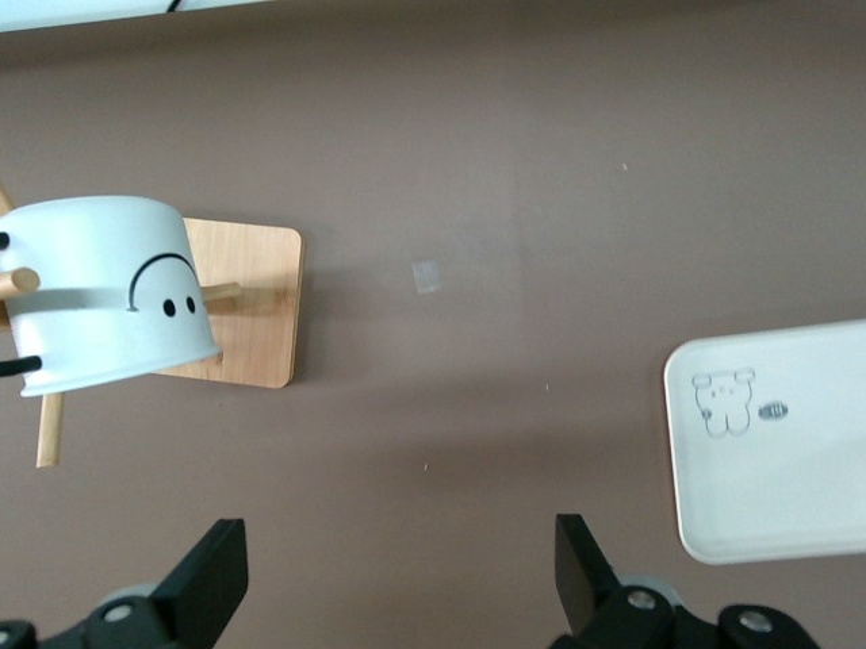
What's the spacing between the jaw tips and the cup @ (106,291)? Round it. 7 in, roughly.
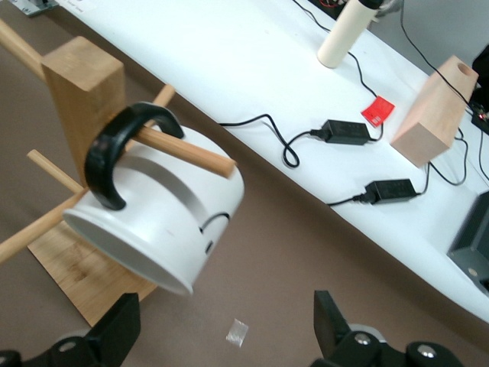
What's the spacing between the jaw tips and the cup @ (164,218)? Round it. 2 in, roughly.
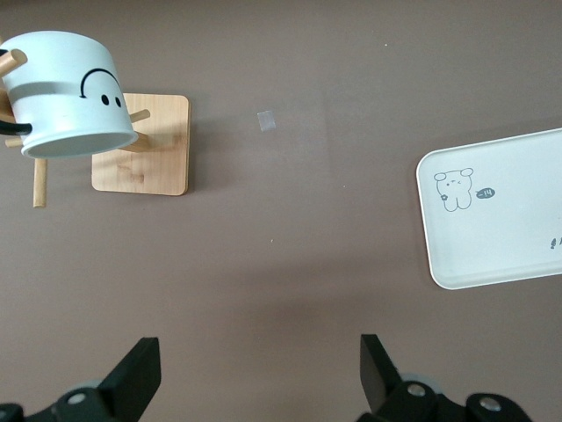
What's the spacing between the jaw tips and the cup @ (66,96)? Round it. 10 in, roughly.
